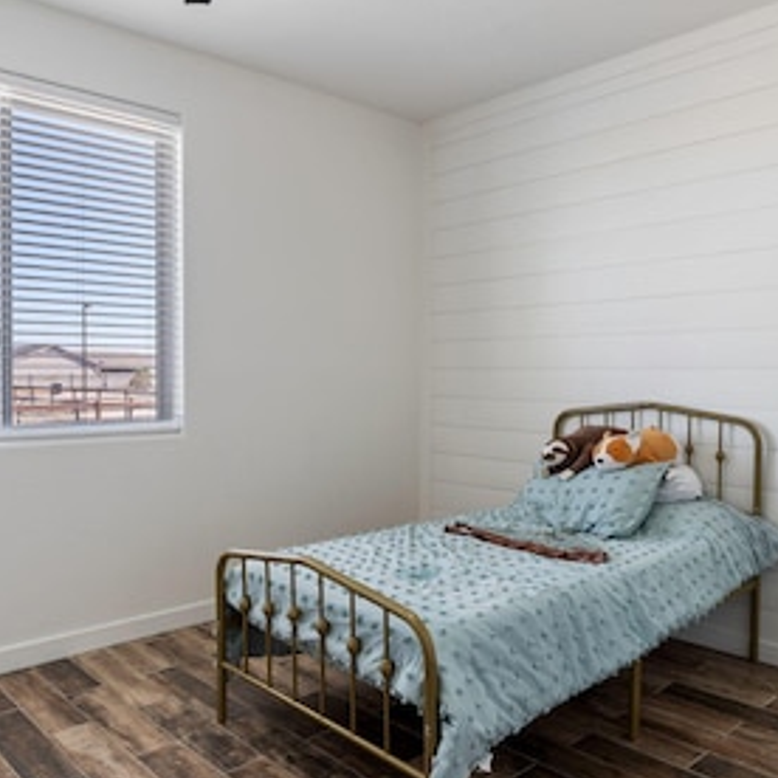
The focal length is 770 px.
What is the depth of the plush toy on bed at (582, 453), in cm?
344.5
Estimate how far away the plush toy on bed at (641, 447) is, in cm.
329.7
